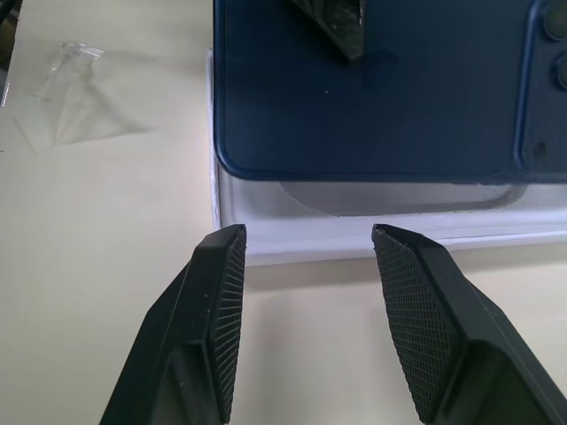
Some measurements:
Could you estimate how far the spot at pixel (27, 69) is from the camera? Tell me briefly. Maybe 6.4 in.
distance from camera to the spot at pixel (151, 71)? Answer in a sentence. I'd say 6.6 in.
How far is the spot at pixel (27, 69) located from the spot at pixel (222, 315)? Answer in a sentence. It comes to 6.6 in.
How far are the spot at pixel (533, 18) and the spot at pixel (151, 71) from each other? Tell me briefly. ~6.5 in
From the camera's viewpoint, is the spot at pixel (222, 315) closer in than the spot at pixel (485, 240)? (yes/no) yes
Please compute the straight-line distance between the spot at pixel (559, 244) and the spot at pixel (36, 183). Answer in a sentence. I get 8.9 in.
